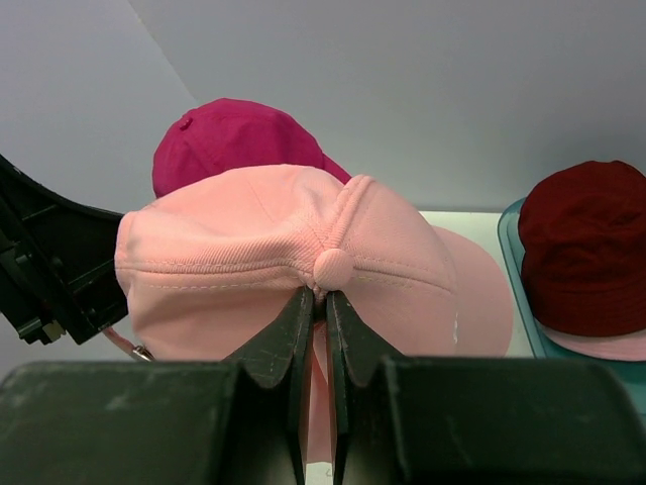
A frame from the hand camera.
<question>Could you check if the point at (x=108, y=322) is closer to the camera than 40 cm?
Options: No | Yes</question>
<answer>Yes</answer>
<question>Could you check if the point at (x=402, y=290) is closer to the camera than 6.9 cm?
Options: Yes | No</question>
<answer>No</answer>
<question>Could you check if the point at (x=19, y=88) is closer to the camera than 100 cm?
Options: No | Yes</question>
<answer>Yes</answer>
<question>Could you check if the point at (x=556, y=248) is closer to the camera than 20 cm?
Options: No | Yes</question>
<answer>No</answer>
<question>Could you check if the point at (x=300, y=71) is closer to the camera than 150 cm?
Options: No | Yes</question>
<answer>Yes</answer>
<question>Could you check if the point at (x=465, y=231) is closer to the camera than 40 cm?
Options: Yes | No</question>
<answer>No</answer>
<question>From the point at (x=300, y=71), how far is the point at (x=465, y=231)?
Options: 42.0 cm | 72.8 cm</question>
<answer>42.0 cm</answer>
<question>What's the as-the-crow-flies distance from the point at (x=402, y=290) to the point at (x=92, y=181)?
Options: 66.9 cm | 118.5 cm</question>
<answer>66.9 cm</answer>
